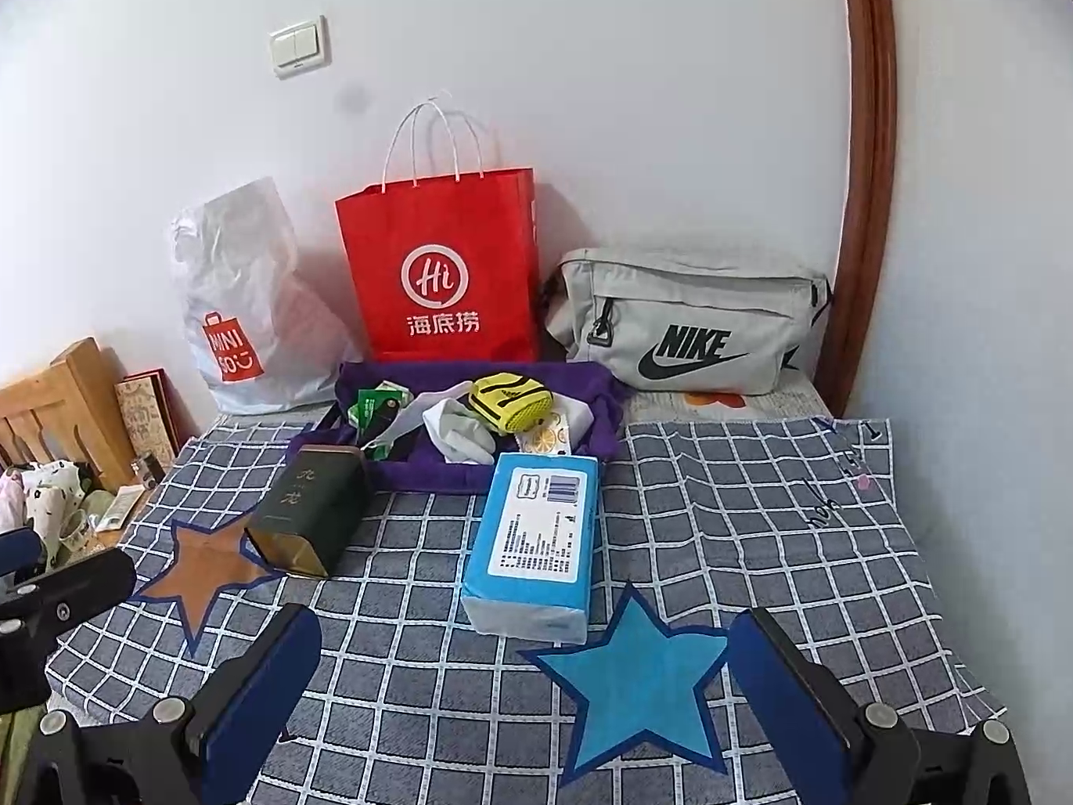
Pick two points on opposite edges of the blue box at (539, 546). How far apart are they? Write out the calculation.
Real size ~ 8.7 cm
Opposite edges: (476, 541), (592, 551)
Apparent size = sqrt((592 - 476)**2 + (551 - 541)**2) = 116 px
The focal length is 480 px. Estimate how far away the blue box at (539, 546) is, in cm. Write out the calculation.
Distance = focal length * real size / apparent size = 480 * 8.7 / 116 = 36.0 cm
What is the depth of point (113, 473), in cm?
82.3
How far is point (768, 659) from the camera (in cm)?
8.9
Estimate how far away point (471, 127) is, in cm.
52.4
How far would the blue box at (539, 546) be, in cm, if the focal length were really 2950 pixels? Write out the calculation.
Distance = focal length * real size / apparent size = 2950 * 8.7 / 116 = 221.2 cm
